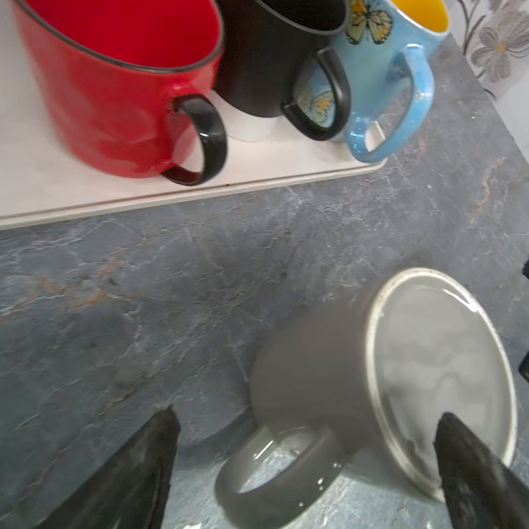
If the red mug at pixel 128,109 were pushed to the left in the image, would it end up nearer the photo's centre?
no
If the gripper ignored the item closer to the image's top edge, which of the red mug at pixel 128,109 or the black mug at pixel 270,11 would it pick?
the red mug
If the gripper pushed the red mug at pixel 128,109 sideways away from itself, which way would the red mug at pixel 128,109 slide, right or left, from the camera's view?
left
